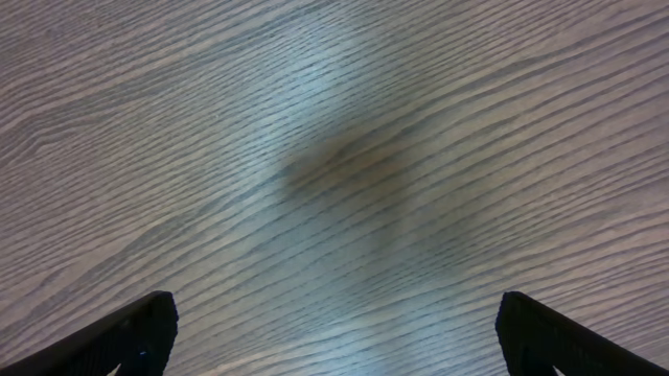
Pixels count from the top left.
Operator: Is it more than 30 centimeters from the camera to pixel (x=187, y=76)? Answer yes or no.
Robot: no
Operator: Distance of pixel (x=399, y=339) from the lens?
Robot: 25.2 centimeters
Operator: How far is pixel (x=303, y=289) beyond pixel (x=539, y=324) as seen from the camera?
Robot: 17.0 centimeters
Operator: What's the camera's distance to pixel (x=444, y=237)?
Robot: 23.5 centimeters
Operator: From where this photo was taken, how far away is pixel (x=624, y=99)?
Robot: 21.3 centimeters
Operator: At what distance from the camera does pixel (x=194, y=39) appear?
Robot: 21.2 centimeters
Operator: Estimate, in the real 3D scene, the distance from pixel (x=194, y=39) to pixel (x=399, y=339).
Robot: 25.2 centimeters
